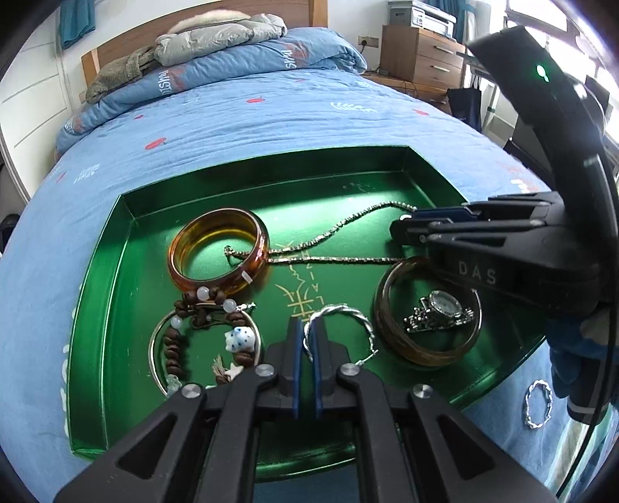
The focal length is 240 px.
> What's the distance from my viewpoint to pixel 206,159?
261 millimetres.
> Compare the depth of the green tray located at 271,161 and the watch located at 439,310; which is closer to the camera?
The watch.
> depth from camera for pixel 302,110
382 millimetres.
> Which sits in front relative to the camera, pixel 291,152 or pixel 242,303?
Pixel 242,303.
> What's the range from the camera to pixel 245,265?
138 millimetres.
